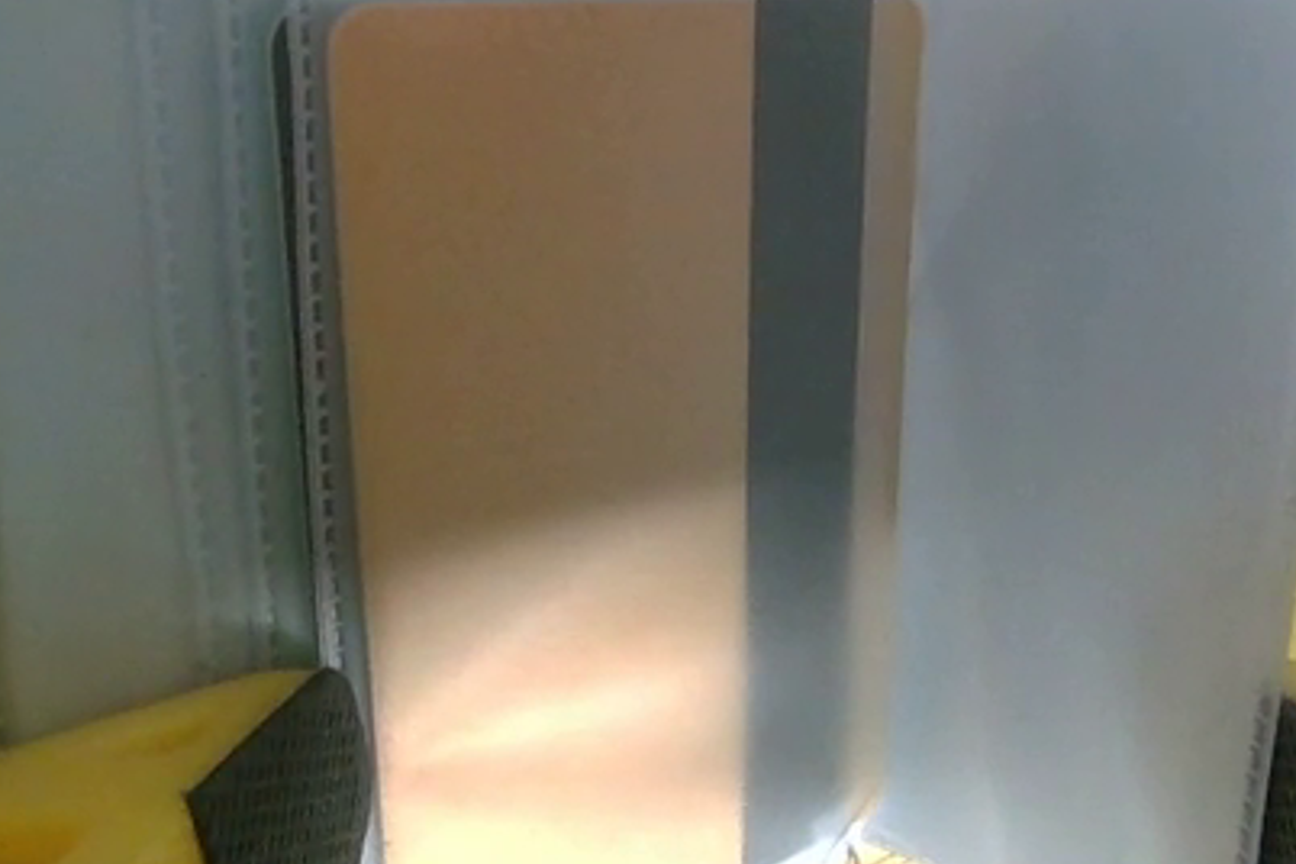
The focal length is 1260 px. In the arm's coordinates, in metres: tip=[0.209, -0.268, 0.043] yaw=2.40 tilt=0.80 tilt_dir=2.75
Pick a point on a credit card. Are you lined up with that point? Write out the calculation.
Credit card: at (562, 556)
Spot straight below the gripper: (612, 628)
Gap right in the image ≈ -0.005 m
Gap up in the image ≈ 0.008 m
Image right, in the arm's axes = (cos(yaw), sin(yaw)) = (cos(2.40), sin(2.40)) = (-0.737, 0.675)
Image up, in the arm's axes = (-sin(yaw), cos(yaw)) = (-0.675, -0.737)
Move = gap right × image right + gap up × image up = -0.005 × (-0.737, 0.675) + 0.008 × (-0.675, -0.737) = (-0.002, -0.009) m
New position = tip + move = (0.209, -0.268) + (-0.002, -0.009) = (0.207, -0.277) m
Distance to move = √((-0.002)² + (-0.009)²) = 0.009 m
Lined up (within 0.02 m)? 0.009 < 0.02, so yes
